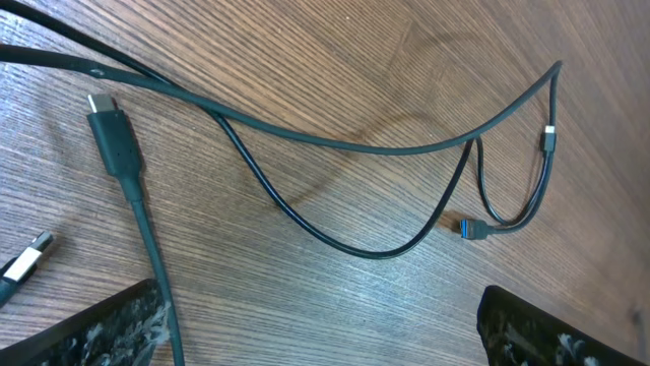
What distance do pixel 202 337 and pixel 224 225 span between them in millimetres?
53

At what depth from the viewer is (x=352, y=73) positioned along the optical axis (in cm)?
17.9

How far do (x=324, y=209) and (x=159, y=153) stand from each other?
84 mm

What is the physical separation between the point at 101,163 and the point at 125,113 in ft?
0.070

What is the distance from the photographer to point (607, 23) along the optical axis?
0.319 meters

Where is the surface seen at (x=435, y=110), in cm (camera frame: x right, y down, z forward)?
(7.1, -4.7, 21.3)

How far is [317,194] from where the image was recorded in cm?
17.5

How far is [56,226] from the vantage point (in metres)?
0.121

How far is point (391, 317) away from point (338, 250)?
6.4cm

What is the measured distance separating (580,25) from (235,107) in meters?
0.325

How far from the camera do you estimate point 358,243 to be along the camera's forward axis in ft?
0.627

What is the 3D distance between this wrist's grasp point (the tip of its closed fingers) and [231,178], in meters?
0.079

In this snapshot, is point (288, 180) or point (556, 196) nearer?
point (288, 180)

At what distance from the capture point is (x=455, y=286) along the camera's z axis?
23.9cm

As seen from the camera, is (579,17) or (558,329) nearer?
(558,329)

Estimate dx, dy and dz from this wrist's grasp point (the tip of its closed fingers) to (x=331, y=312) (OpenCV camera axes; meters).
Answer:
(0.004, 0.039, 0.091)

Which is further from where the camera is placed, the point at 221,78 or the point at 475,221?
the point at 475,221

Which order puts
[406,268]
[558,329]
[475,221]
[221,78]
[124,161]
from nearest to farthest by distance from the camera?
1. [558,329]
2. [124,161]
3. [221,78]
4. [406,268]
5. [475,221]

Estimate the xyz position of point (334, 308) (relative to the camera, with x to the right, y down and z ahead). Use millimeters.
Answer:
(5, 71, 187)

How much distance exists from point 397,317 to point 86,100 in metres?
0.201

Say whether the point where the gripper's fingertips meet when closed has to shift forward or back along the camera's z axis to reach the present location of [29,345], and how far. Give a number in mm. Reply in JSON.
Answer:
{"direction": "back", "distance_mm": 37}

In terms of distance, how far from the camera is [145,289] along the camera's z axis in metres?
0.086

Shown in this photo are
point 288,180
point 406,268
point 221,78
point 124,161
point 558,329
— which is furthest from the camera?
point 406,268

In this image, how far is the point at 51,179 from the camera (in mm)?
119

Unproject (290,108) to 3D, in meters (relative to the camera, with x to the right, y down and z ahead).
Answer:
(-0.017, -0.037, 0.163)

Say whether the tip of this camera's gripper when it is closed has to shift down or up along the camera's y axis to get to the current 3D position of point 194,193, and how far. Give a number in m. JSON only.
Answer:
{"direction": "up", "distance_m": 0.029}

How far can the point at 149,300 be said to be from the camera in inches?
3.46
